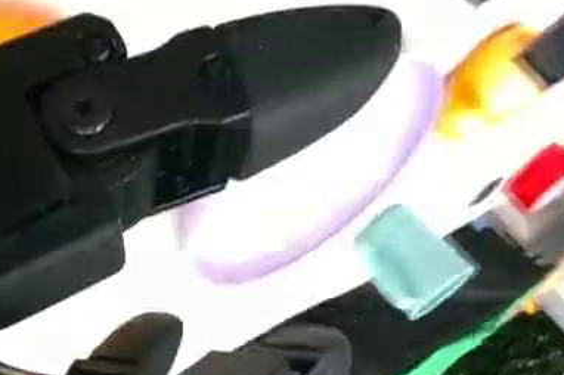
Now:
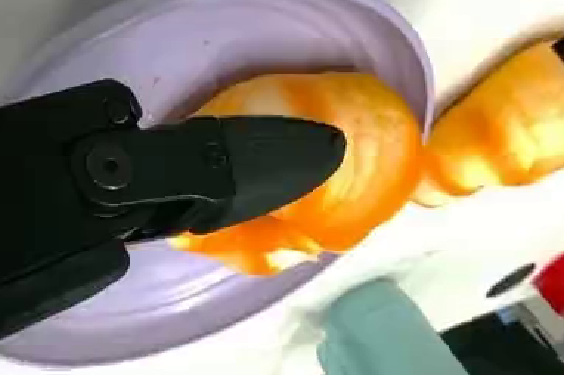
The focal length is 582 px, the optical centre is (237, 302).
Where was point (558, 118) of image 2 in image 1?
[518, 85]
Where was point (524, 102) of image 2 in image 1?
[495, 74]
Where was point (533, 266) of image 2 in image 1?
[502, 178]
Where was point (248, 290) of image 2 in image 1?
[327, 221]
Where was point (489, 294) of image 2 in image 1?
[471, 204]
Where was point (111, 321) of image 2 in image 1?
[247, 253]
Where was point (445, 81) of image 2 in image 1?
[443, 67]
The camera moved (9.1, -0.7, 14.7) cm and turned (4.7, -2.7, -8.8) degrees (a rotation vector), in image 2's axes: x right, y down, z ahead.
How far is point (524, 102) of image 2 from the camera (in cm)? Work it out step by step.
Match in image 1: (495, 74)
Lens distortion: small
Without the rotation = (495, 74) rotated by (-4.7, 2.7, 8.8) degrees = (550, 166)
Parallax in y = 166 - 102 = 64 px
Pixels from centre = 166 - 302 = -136 px
Depth = (focal length * move down - pixels from centre * move ahead) / parallax = (582 * (-0.7) - (-136) * 14.7) / 64 = (-407.4 - (-1999.2)) / 64 = 1591.8 / 64 = 24.9 cm
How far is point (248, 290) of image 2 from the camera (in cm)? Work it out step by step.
Match in image 1: (327, 221)
Lens distortion: small
Without the rotation = (327, 221) rotated by (-4.7, 2.7, 8.8) degrees = (362, 285)
Parallax in x = 362 - 248 = 114 px
Pixels from centre = 362 - 237 = 125 px
Depth = (focal length * move right - pixels from centre * move ahead) / parallax = (582 * 9.1 - 125 * 14.7) / 114 = (5296.2 - 1837.5) / 114 = 3458.7 / 114 = 30.3 cm
